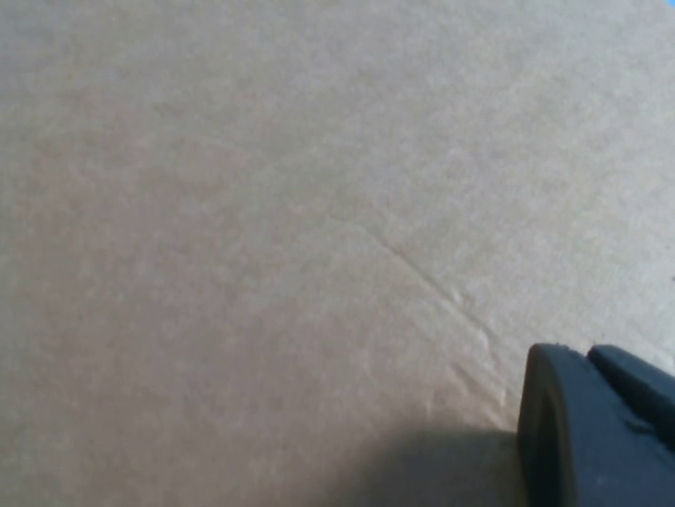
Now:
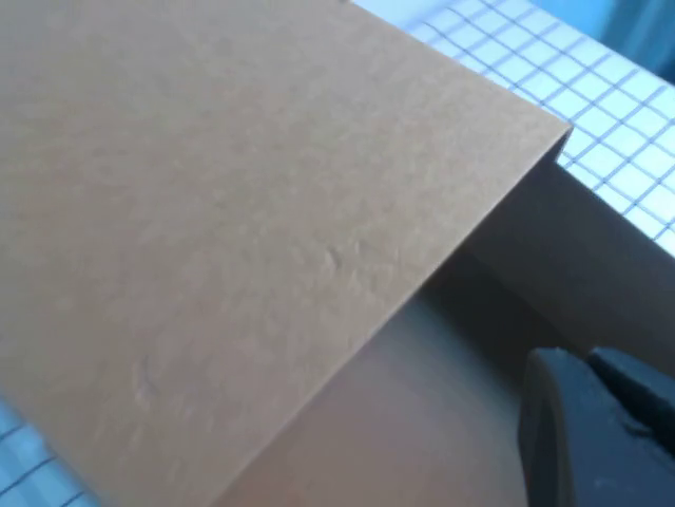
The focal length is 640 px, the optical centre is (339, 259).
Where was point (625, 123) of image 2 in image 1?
out of view
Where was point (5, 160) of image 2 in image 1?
out of view
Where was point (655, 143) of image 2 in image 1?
out of view
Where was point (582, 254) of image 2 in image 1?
out of view
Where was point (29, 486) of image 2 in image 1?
out of view
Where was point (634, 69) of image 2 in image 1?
out of view
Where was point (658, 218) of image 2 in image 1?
out of view
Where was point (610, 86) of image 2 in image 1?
out of view
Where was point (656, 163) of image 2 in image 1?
out of view
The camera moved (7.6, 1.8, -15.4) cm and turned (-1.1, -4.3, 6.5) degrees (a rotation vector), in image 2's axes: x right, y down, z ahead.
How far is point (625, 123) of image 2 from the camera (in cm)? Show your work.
In image 1: out of view, so can't triangulate
Depth by eye ~ 72.1 cm
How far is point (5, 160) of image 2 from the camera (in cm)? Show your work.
In image 1: out of view, so can't triangulate
Depth by eye ~ 30.9 cm
